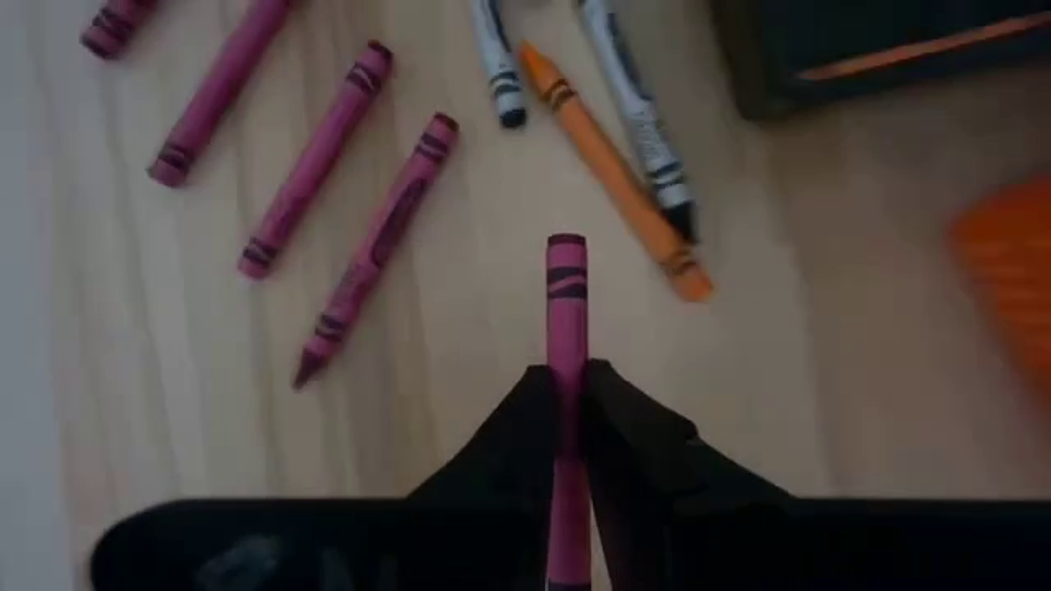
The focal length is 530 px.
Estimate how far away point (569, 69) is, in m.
0.162
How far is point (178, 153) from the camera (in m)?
0.162
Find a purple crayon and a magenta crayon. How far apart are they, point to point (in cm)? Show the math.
Purple crayon: at (370, 73), depth ≈ 16.0 cm
Magenta crayon: at (253, 35), depth ≈ 16.4 cm
Gap in the image plane ≈ 4.1 cm
Depth gap = 16.4 − 16.0 = 0.4 cm
Distance = √(gap in the image plane² + depth gap²) = √(4.1² + 0.4²) = 4.1 cm
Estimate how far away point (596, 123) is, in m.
0.157
